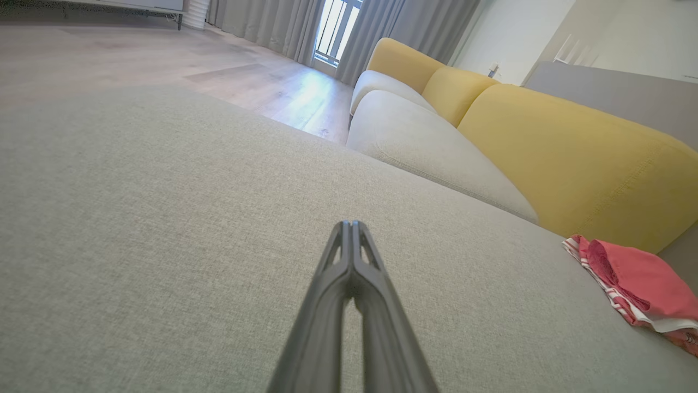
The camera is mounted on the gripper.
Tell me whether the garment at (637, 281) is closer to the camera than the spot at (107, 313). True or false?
False
